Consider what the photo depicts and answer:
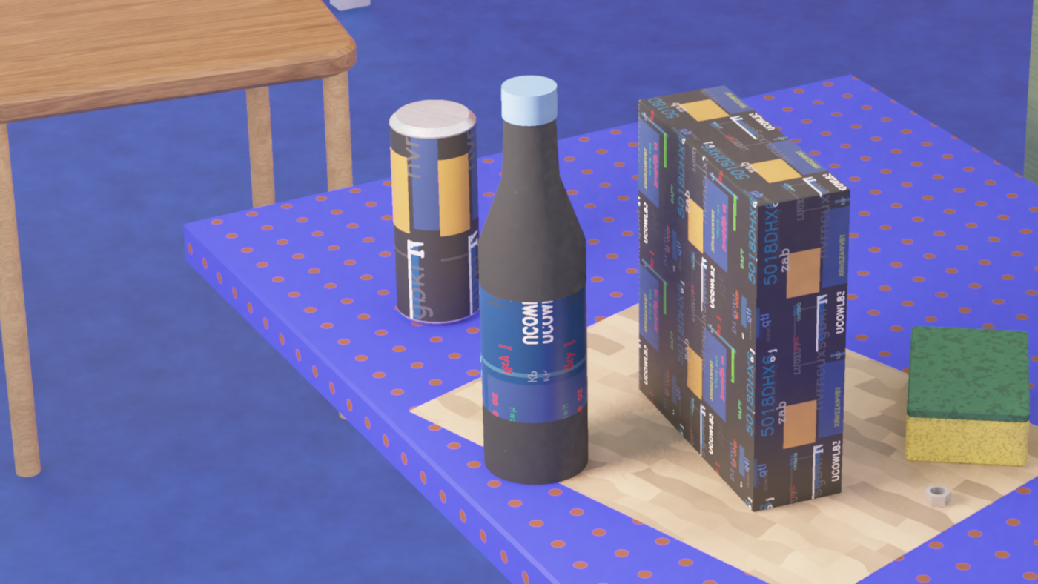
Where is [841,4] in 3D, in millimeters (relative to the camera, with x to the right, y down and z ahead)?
(497, -444, 4812)

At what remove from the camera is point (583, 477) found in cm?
177.2

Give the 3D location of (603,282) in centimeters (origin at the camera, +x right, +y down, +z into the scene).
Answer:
(5.4, -0.6, 200.0)

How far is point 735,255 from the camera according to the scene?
5.547 ft

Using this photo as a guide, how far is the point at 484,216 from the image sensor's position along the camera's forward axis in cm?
209.4

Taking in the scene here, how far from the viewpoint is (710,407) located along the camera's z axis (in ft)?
5.784

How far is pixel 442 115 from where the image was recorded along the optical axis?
6.257 feet

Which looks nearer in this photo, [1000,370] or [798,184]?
[798,184]

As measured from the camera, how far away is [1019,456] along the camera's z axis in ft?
5.801

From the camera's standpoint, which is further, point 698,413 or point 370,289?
point 370,289

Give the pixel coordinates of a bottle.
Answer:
(533,302)

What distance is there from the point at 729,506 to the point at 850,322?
0.244m

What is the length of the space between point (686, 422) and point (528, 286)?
15.2cm

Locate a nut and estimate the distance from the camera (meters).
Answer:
(937, 496), 1.731 meters

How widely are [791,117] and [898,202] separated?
0.162 metres

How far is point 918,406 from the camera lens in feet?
5.796

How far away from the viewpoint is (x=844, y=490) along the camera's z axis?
69.02 inches

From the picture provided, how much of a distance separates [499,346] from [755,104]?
1.906 feet
